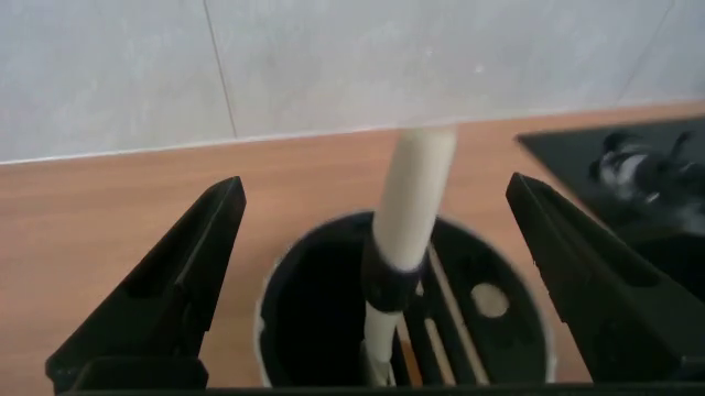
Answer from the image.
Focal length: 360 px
Point (556,150) sits 67 cm from the camera.
Point (28,88) and point (91,136) are 11 cm apart.
From the viewpoint of this photo, point (28,88) is 54 cm away.
From the lens, point (91,136) is about 61 cm away.
Of the pair point (169,130) and point (209,177), the one farther out is point (169,130).
Measured from the camera, point (15,54) is 51 cm away.
